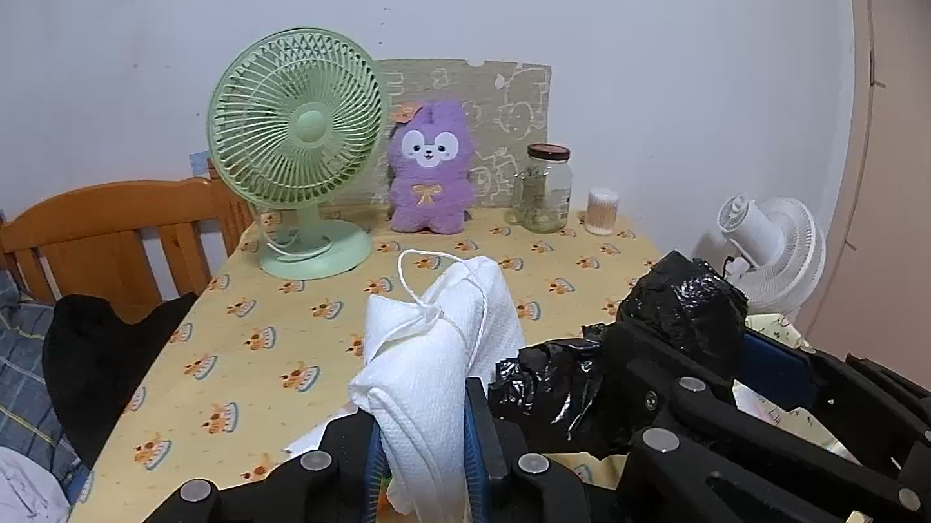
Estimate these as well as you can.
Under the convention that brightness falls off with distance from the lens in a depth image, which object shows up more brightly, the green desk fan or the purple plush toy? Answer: The green desk fan
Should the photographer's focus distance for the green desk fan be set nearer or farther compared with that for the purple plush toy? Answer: Nearer
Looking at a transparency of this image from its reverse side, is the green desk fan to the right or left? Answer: Right
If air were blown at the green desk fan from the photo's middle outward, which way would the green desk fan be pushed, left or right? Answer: Left
